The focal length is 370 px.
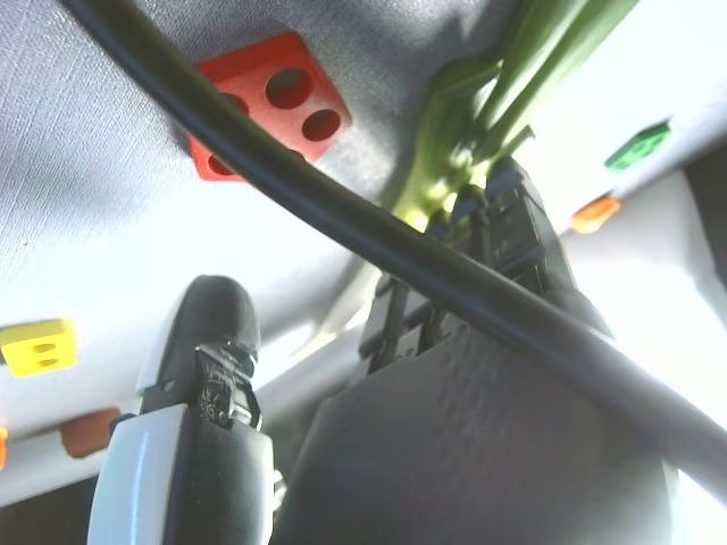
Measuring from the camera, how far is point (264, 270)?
0.686 ft

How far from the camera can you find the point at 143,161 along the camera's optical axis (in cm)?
11.0

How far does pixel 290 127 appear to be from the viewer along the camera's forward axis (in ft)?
0.366

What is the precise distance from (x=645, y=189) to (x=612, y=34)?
406mm

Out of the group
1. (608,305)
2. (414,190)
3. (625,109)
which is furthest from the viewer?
(608,305)

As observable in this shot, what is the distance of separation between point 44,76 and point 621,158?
1.108ft

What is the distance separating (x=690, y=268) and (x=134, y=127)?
0.593 m

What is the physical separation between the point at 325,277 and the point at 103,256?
137 millimetres

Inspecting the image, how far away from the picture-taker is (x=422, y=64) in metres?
0.123

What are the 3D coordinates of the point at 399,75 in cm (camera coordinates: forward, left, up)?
(12.4, -0.5, 7.0)

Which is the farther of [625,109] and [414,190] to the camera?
[625,109]

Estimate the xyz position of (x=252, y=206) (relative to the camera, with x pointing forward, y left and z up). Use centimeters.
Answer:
(15.2, 5.4, 3.2)

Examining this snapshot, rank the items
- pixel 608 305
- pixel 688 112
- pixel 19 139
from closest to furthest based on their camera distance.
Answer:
pixel 19 139, pixel 688 112, pixel 608 305

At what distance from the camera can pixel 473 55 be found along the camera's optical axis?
0.130 m

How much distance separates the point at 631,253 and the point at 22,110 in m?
0.578

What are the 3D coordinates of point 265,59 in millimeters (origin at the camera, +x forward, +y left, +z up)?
(90, 29, 55)

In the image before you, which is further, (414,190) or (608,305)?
(608,305)

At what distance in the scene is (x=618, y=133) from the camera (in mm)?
252

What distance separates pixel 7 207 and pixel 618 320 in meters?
0.600

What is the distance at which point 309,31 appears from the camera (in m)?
0.095

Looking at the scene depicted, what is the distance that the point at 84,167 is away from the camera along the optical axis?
10.3 centimetres

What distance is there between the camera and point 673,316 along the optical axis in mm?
483

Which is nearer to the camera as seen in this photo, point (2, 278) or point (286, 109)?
point (286, 109)
